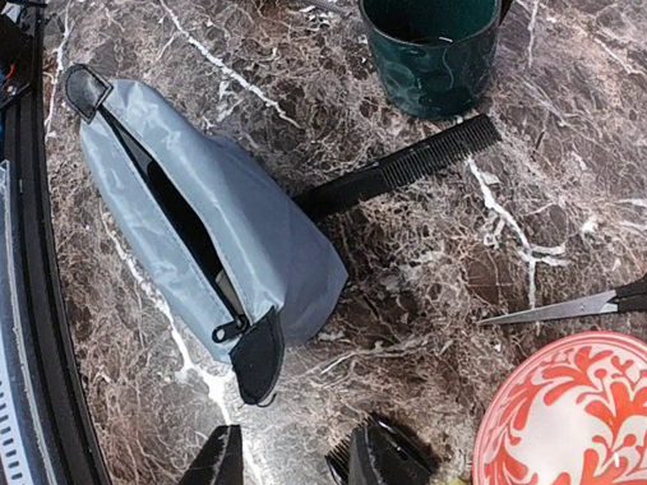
Ranking the objects by how close they appear to the image's bottom edge, closest first, does the dark green cup at [431, 10] rank above the black comb at [426, 157]? no
In normalised coordinates running from -1 at the left edge to +1 at the right edge, is the dark green cup at [431, 10]'s horizontal coordinate negative or positive? positive
Quick one, camera's view: which side of the dark green cup at [431, 10] is farther from the gripper, right or left? right
